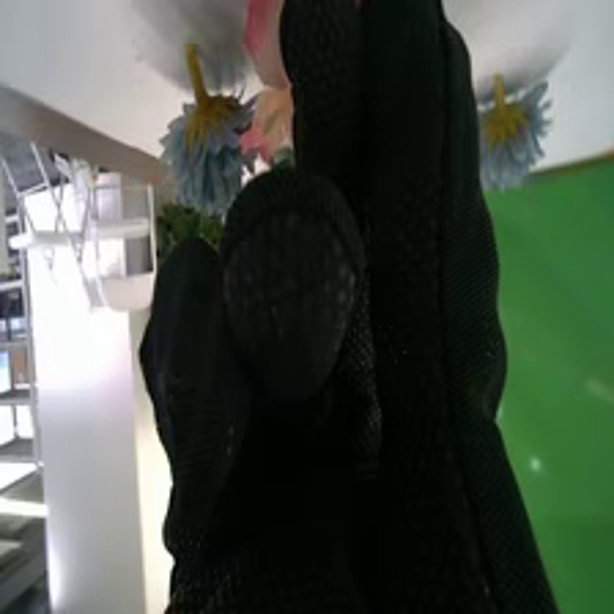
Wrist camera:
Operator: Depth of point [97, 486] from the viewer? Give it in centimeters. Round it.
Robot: Roughly 243 cm from the viewpoint.
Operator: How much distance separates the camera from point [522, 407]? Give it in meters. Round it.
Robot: It's 1.03 m away.
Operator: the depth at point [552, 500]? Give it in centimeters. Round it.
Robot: About 103 cm from the camera.
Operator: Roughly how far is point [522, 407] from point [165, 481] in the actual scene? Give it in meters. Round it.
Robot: About 2.56 m apart.
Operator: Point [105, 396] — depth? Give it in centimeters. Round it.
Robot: It's 240 cm away.
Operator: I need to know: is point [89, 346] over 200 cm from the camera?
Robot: yes
